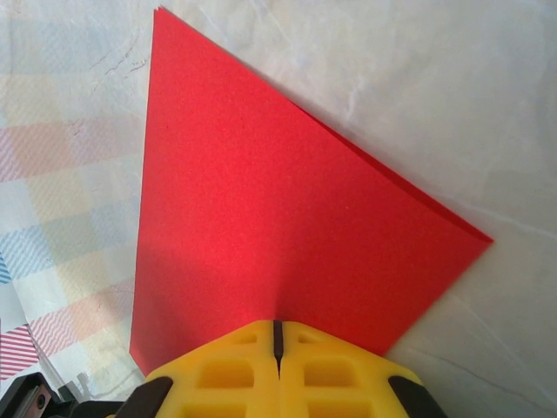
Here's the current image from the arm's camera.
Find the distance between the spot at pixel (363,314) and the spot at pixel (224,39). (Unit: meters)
About 0.068 metres.
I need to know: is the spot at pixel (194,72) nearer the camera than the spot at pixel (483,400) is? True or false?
False
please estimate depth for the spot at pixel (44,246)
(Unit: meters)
Depth: 0.289 metres.
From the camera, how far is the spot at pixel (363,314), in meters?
Looks like 0.073 metres.
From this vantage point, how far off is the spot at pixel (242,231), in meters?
It's 0.093 metres away.
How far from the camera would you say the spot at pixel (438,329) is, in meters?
Roughly 0.062 metres.
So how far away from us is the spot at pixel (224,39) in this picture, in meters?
0.077 metres or so.
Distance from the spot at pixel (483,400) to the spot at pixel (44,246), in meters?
Looks like 0.327 metres.
